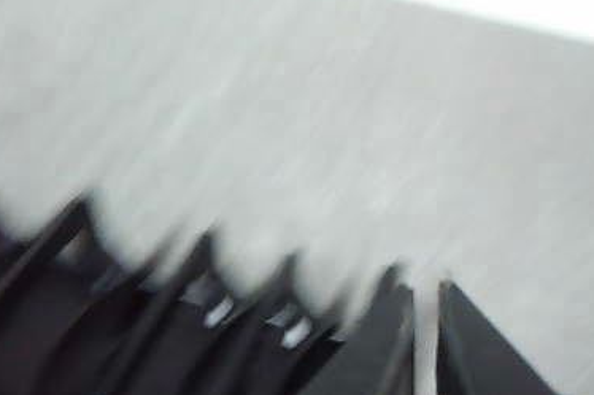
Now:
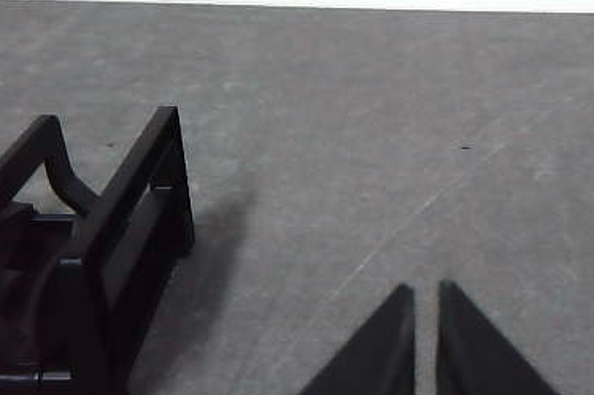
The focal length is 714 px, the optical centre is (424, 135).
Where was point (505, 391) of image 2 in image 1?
on the gripper
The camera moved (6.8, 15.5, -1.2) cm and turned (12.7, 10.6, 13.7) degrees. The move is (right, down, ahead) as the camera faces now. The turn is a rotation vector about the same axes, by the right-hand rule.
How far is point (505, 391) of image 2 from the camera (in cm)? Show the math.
Match in image 1: it moves with the camera, so can't triangulate
Estimated depth: about 8.5 cm
